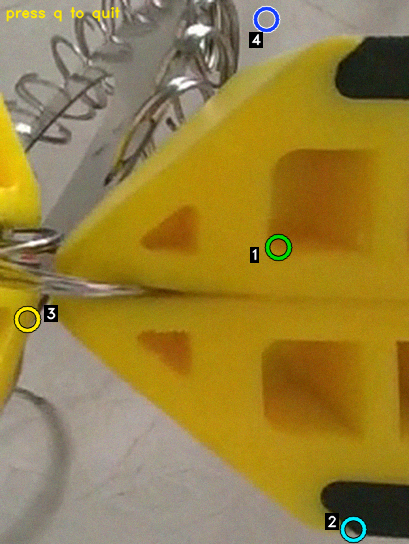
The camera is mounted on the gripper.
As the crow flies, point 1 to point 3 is 32 millimetres.
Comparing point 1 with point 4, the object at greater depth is point 4.
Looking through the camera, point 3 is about 88 millimetres away.
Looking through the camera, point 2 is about 78 millimetres away.
